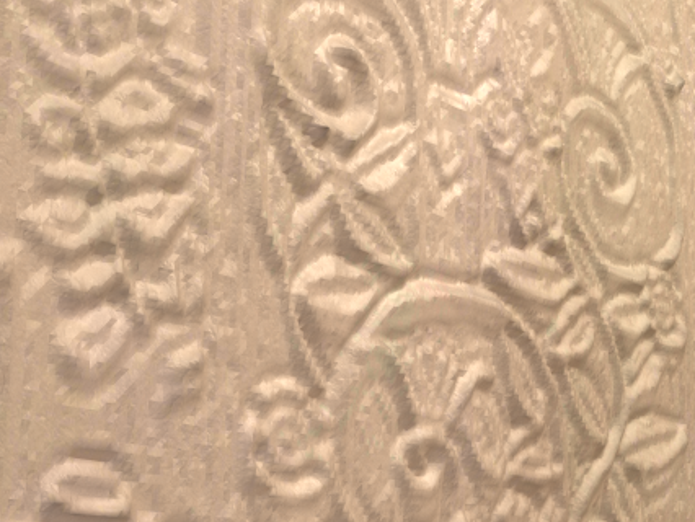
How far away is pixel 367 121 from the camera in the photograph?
3.48ft

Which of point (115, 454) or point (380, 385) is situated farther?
point (380, 385)

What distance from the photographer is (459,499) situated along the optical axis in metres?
1.09

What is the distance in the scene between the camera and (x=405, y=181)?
3.56ft

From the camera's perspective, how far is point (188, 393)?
2.90 feet

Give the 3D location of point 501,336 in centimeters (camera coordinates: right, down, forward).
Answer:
(12, 6, 116)

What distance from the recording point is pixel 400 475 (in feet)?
3.40

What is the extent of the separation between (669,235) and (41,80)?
0.76m

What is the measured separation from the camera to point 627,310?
1328mm

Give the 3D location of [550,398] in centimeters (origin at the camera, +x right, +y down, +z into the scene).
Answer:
(17, 12, 121)

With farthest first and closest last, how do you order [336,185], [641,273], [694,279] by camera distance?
[694,279]
[641,273]
[336,185]

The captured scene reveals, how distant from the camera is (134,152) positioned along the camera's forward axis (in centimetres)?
88

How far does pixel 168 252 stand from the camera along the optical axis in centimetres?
90

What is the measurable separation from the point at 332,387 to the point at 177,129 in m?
0.21

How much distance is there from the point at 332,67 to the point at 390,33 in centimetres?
8

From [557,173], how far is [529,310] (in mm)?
136

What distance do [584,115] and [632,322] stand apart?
20 cm

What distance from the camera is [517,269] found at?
3.92ft

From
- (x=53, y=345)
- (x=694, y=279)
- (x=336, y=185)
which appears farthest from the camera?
(x=694, y=279)

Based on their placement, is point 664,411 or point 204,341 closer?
point 204,341

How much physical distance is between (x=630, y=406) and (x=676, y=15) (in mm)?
427

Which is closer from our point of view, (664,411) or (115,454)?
(115,454)

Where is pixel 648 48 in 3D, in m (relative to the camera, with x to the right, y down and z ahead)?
(0.30, -0.21, 1.43)
